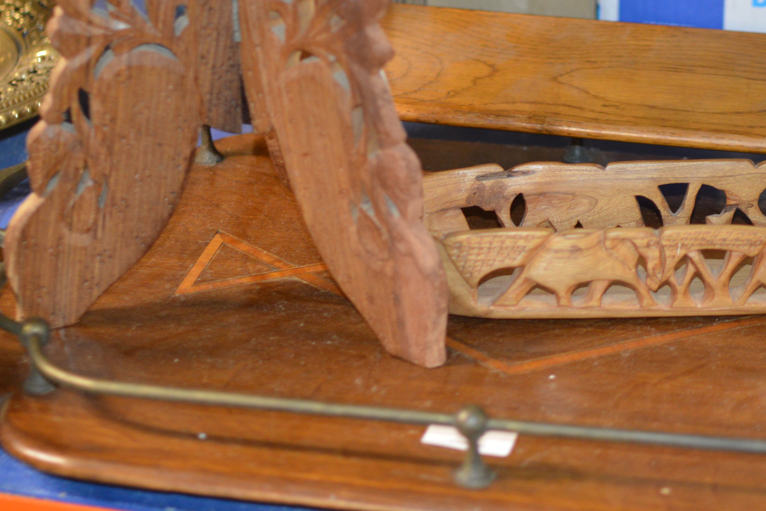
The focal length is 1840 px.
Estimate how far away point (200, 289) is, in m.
0.95
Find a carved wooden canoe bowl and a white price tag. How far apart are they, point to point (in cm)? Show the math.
Carved wooden canoe bowl: at (732, 235), depth ≈ 88.5 cm
White price tag: at (459, 442), depth ≈ 83.8 cm
Difference in the image plane ≈ 15.8 cm
Depth difference = 88.5 - 83.8 = 4.7 cm
Straight-line distance = sqrt(difference in the image plane^2 + depth difference^2) = sqrt(15.8^2 + 4.7^2) = 16.5 cm
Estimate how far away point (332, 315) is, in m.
0.93
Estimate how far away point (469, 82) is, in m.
1.09
